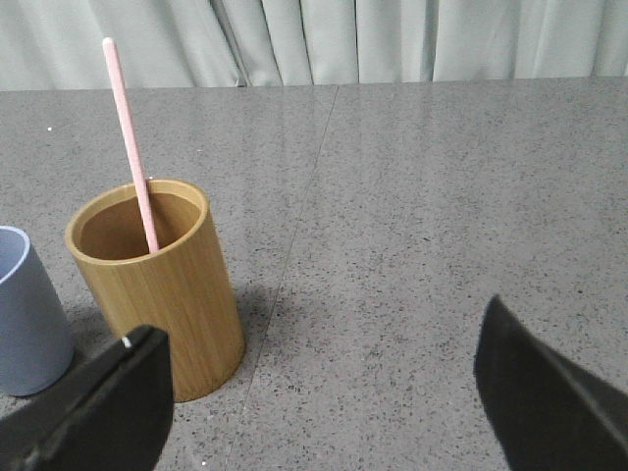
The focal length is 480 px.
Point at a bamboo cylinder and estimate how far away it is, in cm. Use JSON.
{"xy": [175, 288], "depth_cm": 27.4}
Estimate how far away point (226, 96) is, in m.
0.739
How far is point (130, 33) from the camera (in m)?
0.742
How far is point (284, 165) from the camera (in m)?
0.566
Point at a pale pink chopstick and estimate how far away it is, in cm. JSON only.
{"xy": [110, 48], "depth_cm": 28.9}
